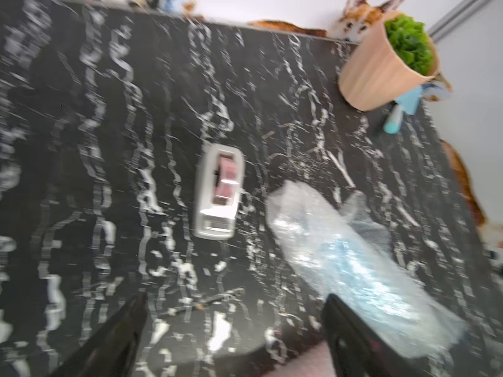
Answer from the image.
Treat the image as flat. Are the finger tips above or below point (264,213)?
Below.
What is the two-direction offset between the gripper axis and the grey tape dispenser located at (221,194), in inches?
Left 0.8 inches; down 1.8 inches.
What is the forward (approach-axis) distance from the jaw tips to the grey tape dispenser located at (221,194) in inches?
7.0 inches.
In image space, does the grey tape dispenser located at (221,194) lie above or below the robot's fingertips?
Above.
